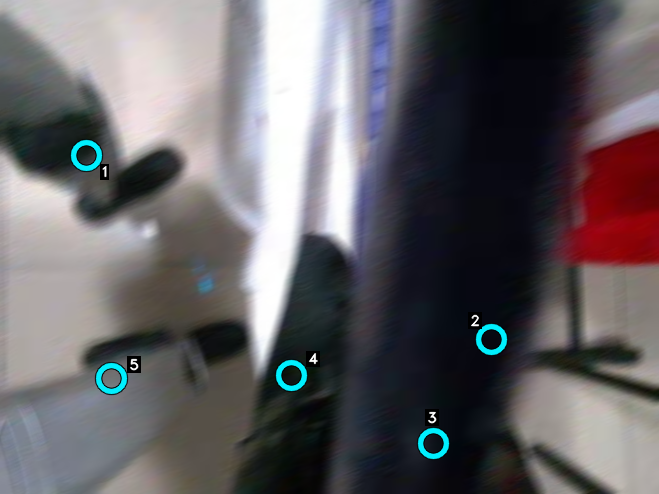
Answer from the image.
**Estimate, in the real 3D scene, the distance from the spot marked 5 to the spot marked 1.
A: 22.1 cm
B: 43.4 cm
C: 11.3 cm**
A: 22.1 cm

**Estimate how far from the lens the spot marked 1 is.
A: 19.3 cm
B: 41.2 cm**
B: 41.2 cm

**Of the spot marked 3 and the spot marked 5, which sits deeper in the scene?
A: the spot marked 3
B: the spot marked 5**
B: the spot marked 5

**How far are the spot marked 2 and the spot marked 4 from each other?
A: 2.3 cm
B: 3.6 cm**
B: 3.6 cm

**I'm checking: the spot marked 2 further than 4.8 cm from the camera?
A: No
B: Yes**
B: Yes

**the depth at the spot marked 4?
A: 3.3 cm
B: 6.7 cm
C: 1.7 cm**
B: 6.7 cm

